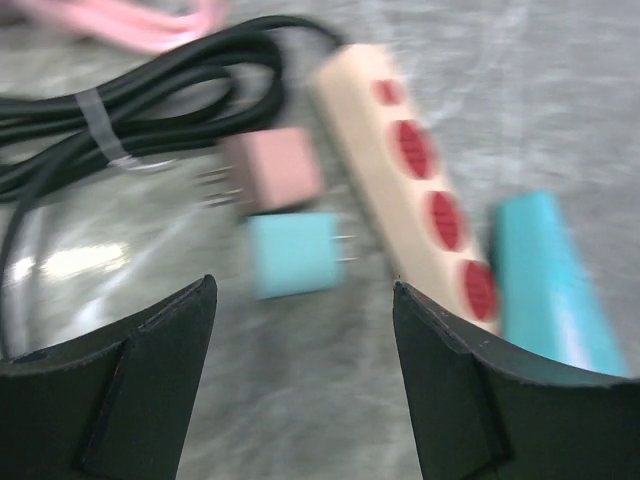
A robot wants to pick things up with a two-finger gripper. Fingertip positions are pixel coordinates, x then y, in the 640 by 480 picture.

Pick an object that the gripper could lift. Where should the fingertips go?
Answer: [[220, 230], [334, 206]]

